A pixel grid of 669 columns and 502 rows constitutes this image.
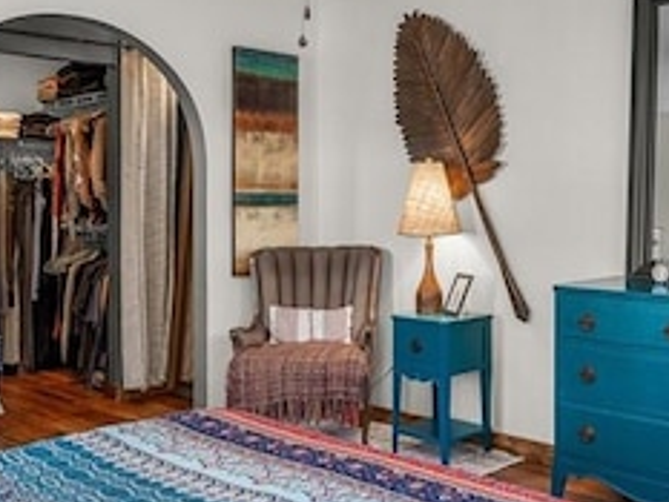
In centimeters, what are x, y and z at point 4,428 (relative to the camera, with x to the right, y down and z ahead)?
(-174, 96, 523)

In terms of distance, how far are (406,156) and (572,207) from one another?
1.14 meters

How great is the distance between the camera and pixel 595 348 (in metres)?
3.17

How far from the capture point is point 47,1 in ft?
14.0

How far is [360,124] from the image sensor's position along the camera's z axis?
5.00 m

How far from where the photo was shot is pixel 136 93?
5.80 metres

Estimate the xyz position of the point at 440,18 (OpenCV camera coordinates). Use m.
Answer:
(0.58, -1.25, 4.48)

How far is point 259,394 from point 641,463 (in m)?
1.99

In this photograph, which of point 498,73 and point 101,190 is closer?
point 498,73

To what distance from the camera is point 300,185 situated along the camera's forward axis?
17.0 ft

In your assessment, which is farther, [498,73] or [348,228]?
[348,228]

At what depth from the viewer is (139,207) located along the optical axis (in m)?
5.79

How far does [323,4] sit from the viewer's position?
5199mm

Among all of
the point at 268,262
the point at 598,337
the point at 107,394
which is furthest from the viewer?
the point at 107,394

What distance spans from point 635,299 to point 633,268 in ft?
1.95

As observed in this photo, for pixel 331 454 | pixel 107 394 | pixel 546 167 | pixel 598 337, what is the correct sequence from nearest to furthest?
1. pixel 331 454
2. pixel 598 337
3. pixel 546 167
4. pixel 107 394

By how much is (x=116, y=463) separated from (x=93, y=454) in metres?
0.11

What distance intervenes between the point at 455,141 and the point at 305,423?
161cm

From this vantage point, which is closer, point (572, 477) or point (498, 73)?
point (572, 477)

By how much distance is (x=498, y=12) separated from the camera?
13.8ft

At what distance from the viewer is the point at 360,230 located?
507 centimetres

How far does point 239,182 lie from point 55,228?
2.37m

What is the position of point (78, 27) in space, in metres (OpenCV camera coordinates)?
(-1.46, -1.35, 5.43)
